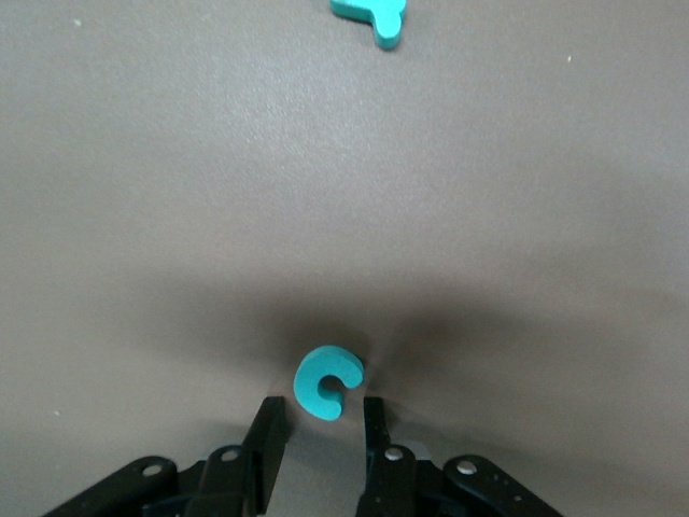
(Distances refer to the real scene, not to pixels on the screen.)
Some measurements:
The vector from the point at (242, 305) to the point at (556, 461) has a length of 13 centimeters.
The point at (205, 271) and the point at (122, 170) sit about 5 centimeters from each other.
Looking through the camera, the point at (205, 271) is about 15 centimeters away.
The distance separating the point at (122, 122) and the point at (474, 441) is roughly 17 centimeters.
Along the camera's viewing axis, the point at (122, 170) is 14 centimeters out.
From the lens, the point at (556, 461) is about 16 centimeters away.
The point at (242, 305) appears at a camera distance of 15 centimeters.
